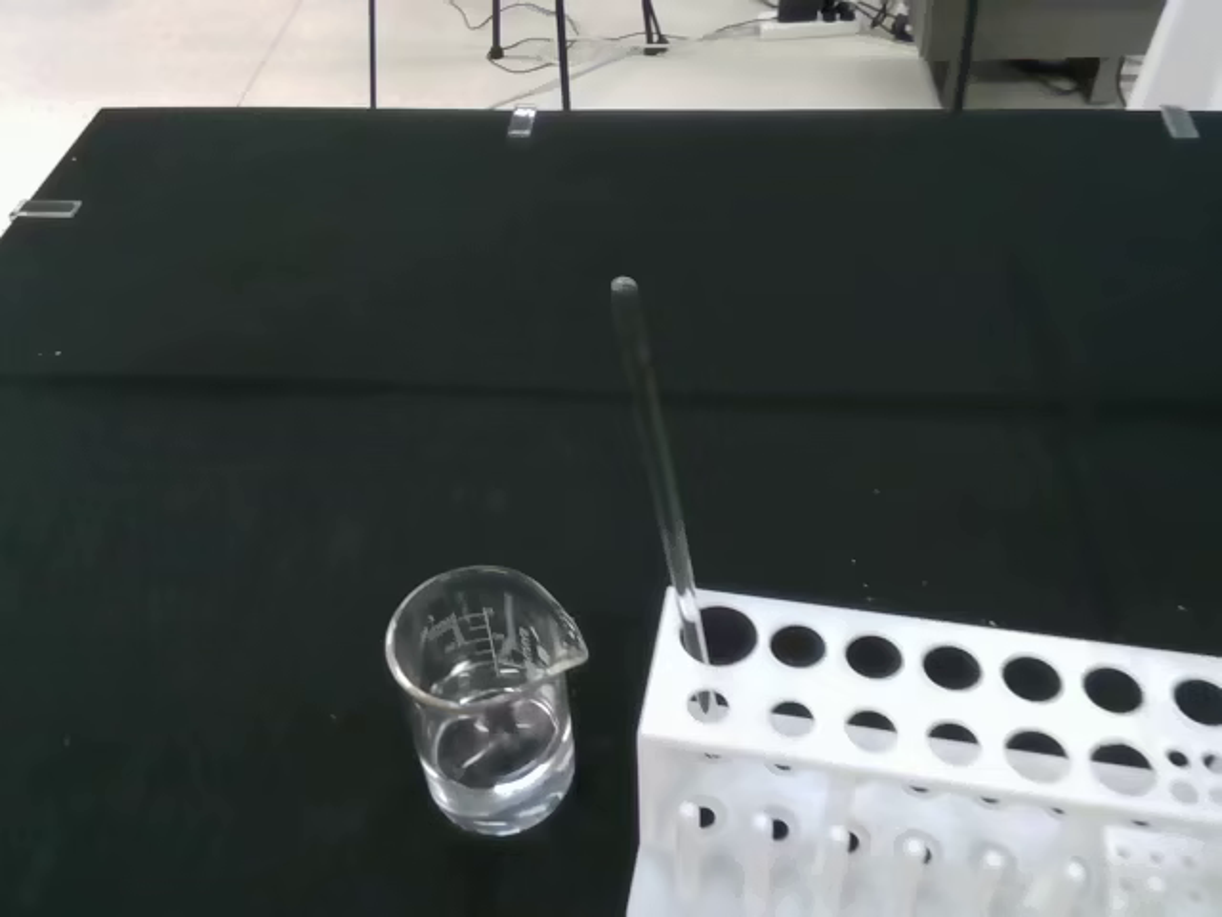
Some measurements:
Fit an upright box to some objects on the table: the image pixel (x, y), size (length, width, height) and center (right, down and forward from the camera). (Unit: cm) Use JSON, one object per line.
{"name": "clear glass beaker", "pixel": [480, 658], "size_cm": [6.8, 6.8, 9.9], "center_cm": [-4.7, 10.2, 47.7]}

